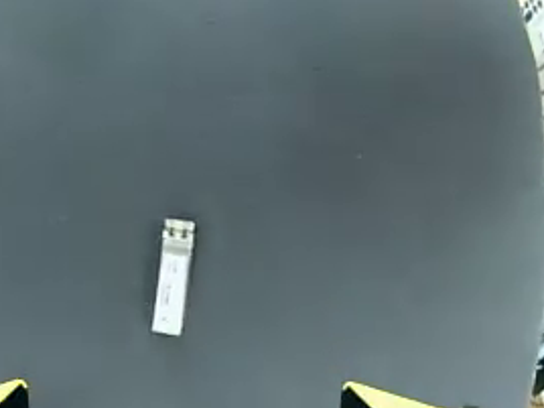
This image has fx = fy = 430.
So how far is the spot at x=291, y=206 from the spot at x=254, y=224?
[A] 2.0cm
[B] 3.9cm
[C] 7.3cm
Answer:
A
Depth of the spot at x=291, y=206 from the viewer?
[A] 21.5cm
[B] 14.1cm
Answer:
A
Camera distance of the spot at x=384, y=299?
[A] 21.2cm
[B] 40.9cm
[C] 10.9cm
Answer:
A
